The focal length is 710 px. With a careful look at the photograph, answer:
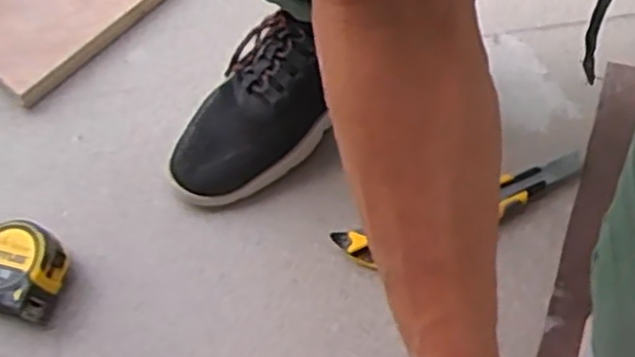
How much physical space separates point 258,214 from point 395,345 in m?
0.156

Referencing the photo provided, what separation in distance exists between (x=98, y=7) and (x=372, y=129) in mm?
463

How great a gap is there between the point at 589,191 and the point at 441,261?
0.926ft

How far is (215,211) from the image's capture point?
1.906 feet

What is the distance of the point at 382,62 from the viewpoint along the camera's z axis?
0.298m

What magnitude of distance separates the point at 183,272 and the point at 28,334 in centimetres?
12.2

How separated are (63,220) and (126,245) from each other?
6.2 cm

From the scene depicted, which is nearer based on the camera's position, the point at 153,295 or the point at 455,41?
the point at 455,41

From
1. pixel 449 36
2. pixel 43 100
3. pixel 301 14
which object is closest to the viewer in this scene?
pixel 449 36

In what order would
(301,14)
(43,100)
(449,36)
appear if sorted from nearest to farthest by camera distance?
(449,36) → (301,14) → (43,100)

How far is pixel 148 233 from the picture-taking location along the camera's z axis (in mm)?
578

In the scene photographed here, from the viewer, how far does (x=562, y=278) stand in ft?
1.680

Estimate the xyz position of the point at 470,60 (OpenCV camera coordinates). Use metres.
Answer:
(0.068, -0.052, 0.311)

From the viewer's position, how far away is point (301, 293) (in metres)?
0.536

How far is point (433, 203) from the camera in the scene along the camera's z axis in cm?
31.0

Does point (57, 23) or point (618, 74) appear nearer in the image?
point (618, 74)

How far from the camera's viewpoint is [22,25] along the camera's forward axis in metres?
0.682

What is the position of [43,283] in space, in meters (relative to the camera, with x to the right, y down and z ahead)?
(-0.203, 0.078, 0.538)

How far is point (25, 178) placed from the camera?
2.039 feet

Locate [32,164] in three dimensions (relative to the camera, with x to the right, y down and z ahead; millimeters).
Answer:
(-245, -11, 628)

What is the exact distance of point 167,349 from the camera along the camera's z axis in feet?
1.742

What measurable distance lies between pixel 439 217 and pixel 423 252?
0.018 metres

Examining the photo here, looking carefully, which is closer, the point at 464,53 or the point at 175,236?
the point at 464,53
